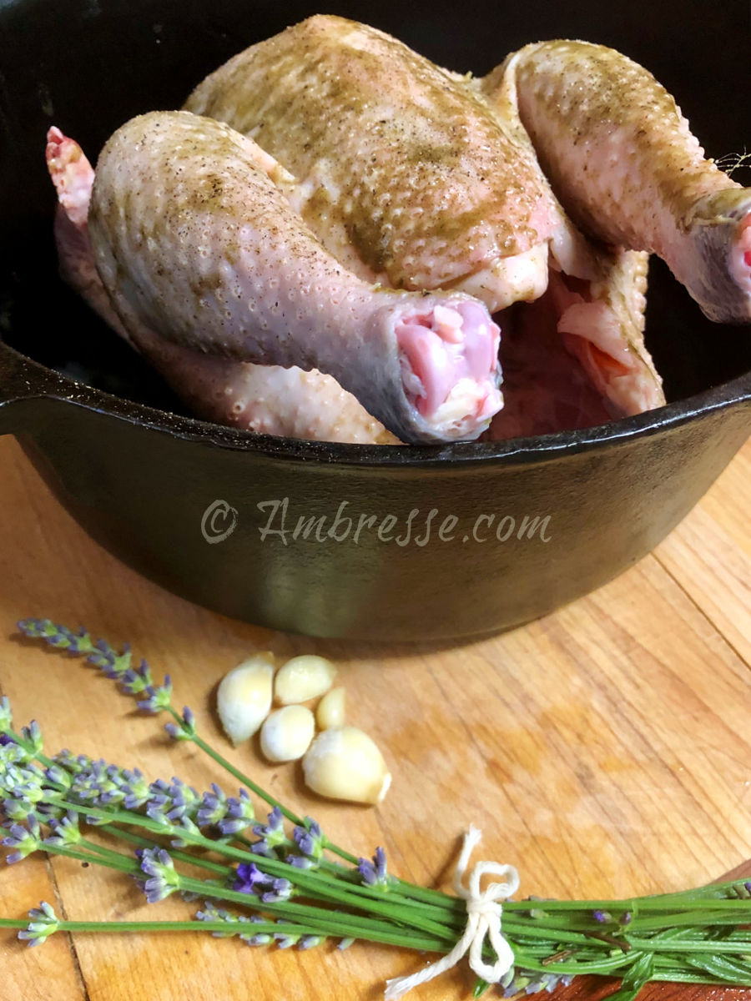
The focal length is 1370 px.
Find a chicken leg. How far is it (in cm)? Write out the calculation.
Location: (274, 282)
Edges: (97, 171), (491, 414)
Apparent span = √((491 − 97)² + (414 − 171)²) = 463 px
True span ≈ 12.8 cm
Distance from the camera = focal length × true span ÷ apparent span = 1370 × 12.8 ÷ 463 = 37.9 cm
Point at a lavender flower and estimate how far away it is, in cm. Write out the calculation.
Location: (104, 661)
Edges: (24, 619), (170, 696)
Apparent span = √((170 − 24)² + (696 − 619)²) = 165 px
True span ≈ 5.4 cm
Distance from the camera = focal length × true span ÷ apparent span = 1370 × 5.4 ÷ 165 = 44.8 cm
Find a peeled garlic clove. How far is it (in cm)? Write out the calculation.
Location: (245, 696)
Edges: (231, 741), (260, 654)
Apparent span = √((260 − 231)² + (741 − 654)²) = 92 px
True span ≈ 2.9 cm
Distance from the camera = focal length × true span ÷ apparent span = 1370 × 2.9 ÷ 92 = 43.2 cm
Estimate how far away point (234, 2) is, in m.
0.52
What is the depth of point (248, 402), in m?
0.41
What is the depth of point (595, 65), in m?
0.44
